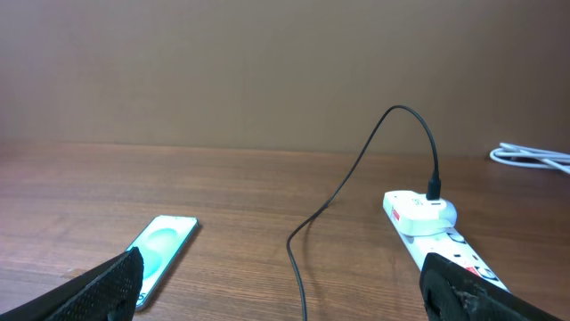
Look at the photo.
Looking at this photo, is the spot at pixel 229,132 or the spot at pixel 442,31 farther from where the picture was taken? Answer in JSON.

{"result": "spot at pixel 229,132"}

Looking at this photo, is the spot at pixel 271,26 or the spot at pixel 176,136 farther from where the picture was taken? Answer in JSON.

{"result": "spot at pixel 176,136"}

Guess how far the spot at pixel 223,53 is from the lens. I need it in mm. No need to be exact. Answer in JSON.

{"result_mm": 586}

How far is the spot at pixel 557,130 from where the picture was taken (mm)? No need to be exact. Answer in JSON.

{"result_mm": 553}

